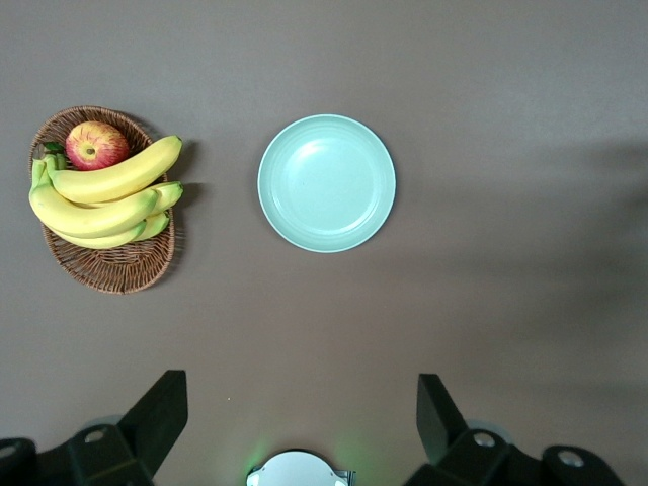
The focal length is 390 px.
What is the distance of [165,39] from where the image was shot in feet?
1.788

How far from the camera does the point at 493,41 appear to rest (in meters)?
0.531

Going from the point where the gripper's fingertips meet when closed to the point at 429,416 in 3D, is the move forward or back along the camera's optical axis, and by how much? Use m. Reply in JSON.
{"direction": "back", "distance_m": 0.033}

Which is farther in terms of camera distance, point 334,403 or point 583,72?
point 334,403

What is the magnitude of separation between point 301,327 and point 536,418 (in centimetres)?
44.2

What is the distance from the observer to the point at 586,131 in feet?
1.823

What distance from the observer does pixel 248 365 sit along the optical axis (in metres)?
0.674

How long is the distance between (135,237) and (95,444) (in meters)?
0.503

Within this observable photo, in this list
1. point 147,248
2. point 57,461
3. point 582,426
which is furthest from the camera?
point 582,426

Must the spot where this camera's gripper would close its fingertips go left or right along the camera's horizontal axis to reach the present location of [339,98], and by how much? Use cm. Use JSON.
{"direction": "right", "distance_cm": 2.8}

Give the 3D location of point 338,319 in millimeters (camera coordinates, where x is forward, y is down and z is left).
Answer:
(646, 118, -19)

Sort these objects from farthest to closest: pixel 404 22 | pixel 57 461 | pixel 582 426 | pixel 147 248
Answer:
pixel 582 426 > pixel 147 248 > pixel 404 22 > pixel 57 461

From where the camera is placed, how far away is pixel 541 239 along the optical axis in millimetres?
599

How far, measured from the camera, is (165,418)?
0.131 m

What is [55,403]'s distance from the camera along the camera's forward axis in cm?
71.1

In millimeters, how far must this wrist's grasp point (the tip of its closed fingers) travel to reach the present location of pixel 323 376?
534

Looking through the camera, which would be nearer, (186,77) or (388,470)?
(186,77)

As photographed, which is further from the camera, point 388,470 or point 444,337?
point 388,470

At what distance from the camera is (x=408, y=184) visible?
1.920 ft

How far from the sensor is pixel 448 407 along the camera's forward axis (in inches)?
4.82

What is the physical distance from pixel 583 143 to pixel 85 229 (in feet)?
2.286

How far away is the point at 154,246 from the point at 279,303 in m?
0.217

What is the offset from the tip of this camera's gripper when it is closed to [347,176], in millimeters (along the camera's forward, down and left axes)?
(418, -167, -41)

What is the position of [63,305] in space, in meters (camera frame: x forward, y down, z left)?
(0.659, 0.098, 0.447)

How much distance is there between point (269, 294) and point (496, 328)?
375 mm

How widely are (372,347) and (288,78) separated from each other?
0.440m

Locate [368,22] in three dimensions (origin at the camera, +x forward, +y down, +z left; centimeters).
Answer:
(53.0, -30.6, -5.6)
